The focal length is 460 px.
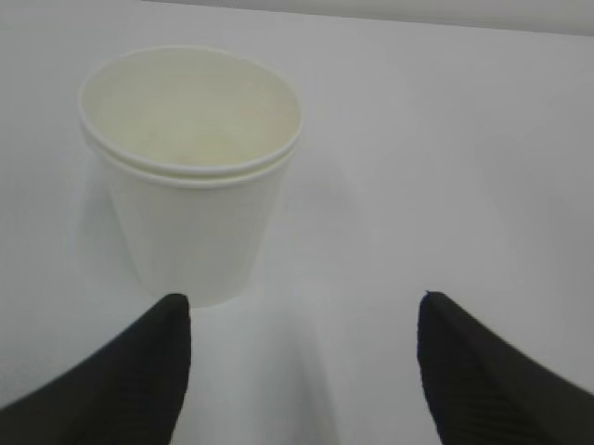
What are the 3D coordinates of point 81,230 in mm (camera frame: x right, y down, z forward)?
(-103, 11, 219)

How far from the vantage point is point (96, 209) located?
22.9 cm

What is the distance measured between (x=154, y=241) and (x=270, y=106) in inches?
2.63

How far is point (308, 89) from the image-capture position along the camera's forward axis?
0.344 meters

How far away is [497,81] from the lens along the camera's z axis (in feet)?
1.324

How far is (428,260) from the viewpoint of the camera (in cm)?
24.0

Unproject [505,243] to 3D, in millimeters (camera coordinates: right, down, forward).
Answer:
(117, 20, 258)

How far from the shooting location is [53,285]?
19.6cm

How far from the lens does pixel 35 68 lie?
0.307m

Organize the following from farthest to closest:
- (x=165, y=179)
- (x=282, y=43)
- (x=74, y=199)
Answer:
(x=282, y=43)
(x=74, y=199)
(x=165, y=179)

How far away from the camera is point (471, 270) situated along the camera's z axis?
0.240 meters

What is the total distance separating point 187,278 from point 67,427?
11.5 centimetres

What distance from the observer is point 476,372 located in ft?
0.282

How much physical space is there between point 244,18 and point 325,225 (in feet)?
0.840

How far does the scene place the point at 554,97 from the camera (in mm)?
397

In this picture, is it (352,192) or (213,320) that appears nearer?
(213,320)

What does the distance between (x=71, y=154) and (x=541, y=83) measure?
1.270ft

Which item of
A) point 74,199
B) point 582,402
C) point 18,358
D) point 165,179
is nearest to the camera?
point 582,402

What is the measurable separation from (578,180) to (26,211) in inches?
13.17

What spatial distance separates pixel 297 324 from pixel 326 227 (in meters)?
0.062

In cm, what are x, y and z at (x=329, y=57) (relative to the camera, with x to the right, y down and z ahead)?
(2.7, -12.8, 38.8)

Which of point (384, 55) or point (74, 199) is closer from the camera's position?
point (74, 199)

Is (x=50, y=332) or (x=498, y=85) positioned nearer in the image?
(x=50, y=332)
